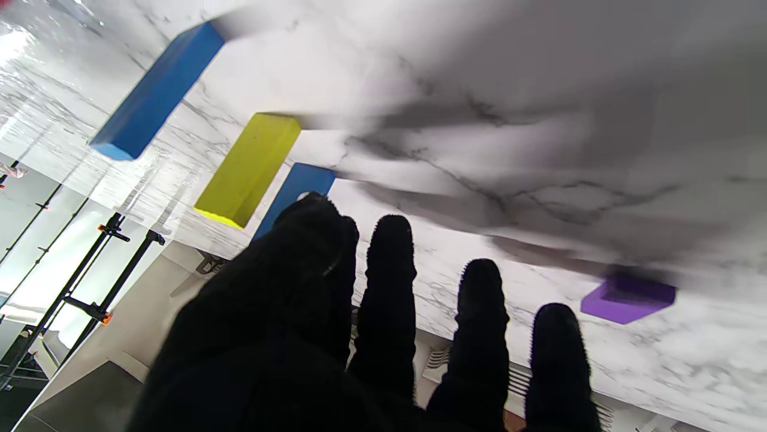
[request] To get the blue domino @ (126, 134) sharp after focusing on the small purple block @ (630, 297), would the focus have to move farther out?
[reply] no
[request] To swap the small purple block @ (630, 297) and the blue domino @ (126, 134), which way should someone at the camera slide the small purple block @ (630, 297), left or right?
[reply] left
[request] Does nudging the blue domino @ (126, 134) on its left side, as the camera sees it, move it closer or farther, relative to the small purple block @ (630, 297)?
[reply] closer
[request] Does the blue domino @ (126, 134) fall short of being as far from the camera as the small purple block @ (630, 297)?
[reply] yes
